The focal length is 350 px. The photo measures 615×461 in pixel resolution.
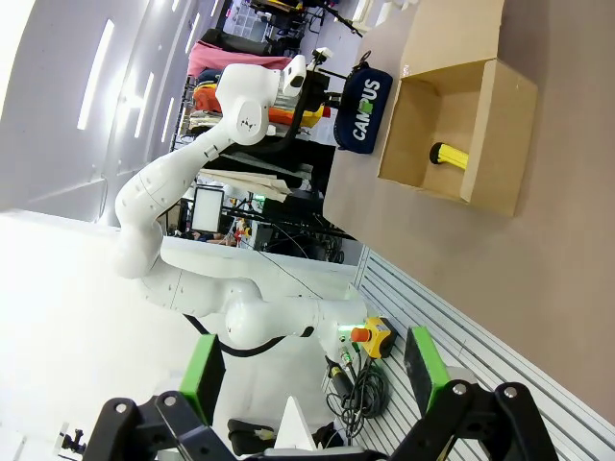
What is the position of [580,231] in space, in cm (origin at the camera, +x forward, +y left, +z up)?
(28.9, -28.8, 0.6)

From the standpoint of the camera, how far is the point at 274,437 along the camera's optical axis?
6.479 ft

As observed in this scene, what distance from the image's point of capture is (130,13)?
9.435 ft

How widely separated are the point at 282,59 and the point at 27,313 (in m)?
2.22

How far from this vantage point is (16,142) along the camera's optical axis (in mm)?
1632

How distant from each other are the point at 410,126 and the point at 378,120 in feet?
0.72

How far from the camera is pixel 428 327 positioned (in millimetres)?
709

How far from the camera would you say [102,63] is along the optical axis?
268.9 centimetres

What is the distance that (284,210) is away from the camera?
2838 mm

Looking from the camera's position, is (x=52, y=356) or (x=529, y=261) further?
(x=52, y=356)

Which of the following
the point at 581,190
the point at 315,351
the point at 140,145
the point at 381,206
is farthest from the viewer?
the point at 140,145

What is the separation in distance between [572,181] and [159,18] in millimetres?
5254

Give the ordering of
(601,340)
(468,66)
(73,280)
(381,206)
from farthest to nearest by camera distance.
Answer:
(73,280) > (381,206) > (468,66) > (601,340)

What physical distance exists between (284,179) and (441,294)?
5.503ft

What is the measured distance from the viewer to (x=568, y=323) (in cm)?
28.6

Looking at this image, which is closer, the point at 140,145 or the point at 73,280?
the point at 73,280

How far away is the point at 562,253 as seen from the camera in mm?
310

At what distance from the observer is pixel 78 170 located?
9.340 feet

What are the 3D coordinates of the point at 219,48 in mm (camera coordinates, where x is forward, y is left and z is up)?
(1846, 535, 1142)

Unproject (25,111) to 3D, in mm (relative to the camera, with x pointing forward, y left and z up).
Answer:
(1631, 1854, 825)

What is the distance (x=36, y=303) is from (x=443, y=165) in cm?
219.9

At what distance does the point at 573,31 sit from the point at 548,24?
1.91 inches

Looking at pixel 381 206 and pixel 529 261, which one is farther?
pixel 381 206
